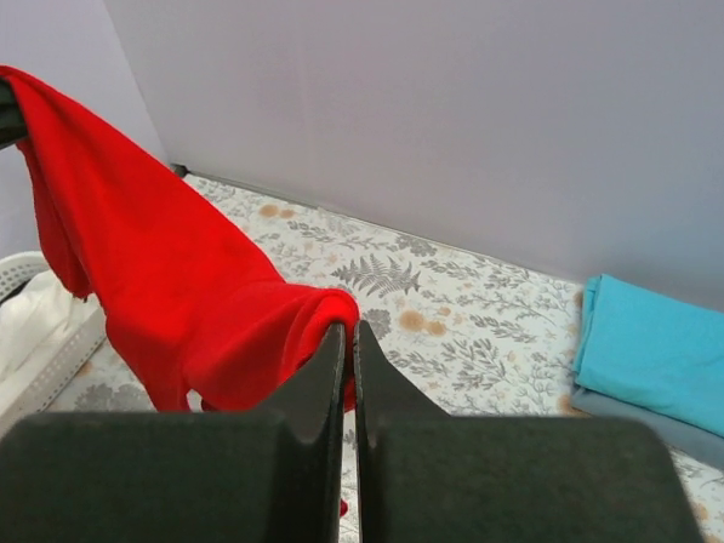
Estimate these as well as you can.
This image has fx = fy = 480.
<question>Quick check: how far is the folded teal t-shirt at x=663, y=349 from the point at x=335, y=149 (mm)?</question>
<answer>Looks like 608 mm.</answer>
<question>Quick check: how far is the point at x=480, y=281 from the point at x=646, y=17 (mm)?</question>
<answer>Looks like 436 mm.</answer>
<question>Quick check: how far is the point at x=256, y=13 from the point at x=273, y=205 (mm)?</question>
<answer>Looks like 360 mm.</answer>
<question>Quick check: how far is the point at x=670, y=392 from the point at x=7, y=10 (mm)?</question>
<answer>Looks like 1078 mm.</answer>
<question>How far does the point at x=7, y=10 lie from the point of view of this shot (mm)?</question>
<answer>Roughly 694 mm from the viewpoint.</answer>
<question>What depth does the camera see the point at x=480, y=281 at (mm)?</question>
<answer>Around 824 mm.</answer>
<question>Work out which of the point at x=335, y=149 and the folded teal t-shirt at x=663, y=349 is closer to the camera.</question>
<answer>The folded teal t-shirt at x=663, y=349, it seems.</answer>
